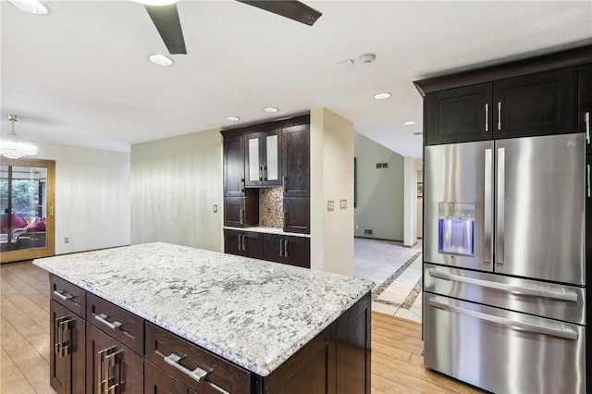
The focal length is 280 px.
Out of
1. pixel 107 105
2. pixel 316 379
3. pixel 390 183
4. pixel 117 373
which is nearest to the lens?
pixel 316 379

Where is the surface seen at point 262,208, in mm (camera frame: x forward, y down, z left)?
(4430, 184, 537)

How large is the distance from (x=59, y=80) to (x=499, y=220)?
3812mm

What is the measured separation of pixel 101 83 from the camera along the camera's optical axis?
8.45 ft

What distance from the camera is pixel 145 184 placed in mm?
5609

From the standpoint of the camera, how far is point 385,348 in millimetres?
2580

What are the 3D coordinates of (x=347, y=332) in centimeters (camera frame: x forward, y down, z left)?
(132, 64, -24)

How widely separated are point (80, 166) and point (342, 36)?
22.6 ft

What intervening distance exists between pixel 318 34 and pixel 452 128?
1.26m

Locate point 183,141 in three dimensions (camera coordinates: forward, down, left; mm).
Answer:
(4906, -985, 1979)

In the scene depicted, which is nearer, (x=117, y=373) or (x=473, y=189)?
(x=117, y=373)

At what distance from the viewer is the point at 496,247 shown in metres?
2.00

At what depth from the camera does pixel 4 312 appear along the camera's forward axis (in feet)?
10.9

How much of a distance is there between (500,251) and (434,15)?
5.32 ft

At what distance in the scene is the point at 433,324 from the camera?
2.24 m

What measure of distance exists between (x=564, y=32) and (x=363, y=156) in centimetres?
705

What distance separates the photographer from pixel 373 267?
534 cm

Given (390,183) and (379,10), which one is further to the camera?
(390,183)

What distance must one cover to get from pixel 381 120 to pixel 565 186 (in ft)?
7.85

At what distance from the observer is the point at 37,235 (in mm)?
5824

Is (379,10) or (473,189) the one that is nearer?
(379,10)

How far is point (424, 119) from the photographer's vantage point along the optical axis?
91.4 inches

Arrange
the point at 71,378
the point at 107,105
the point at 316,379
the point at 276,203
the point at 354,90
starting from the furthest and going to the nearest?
the point at 276,203, the point at 107,105, the point at 354,90, the point at 71,378, the point at 316,379
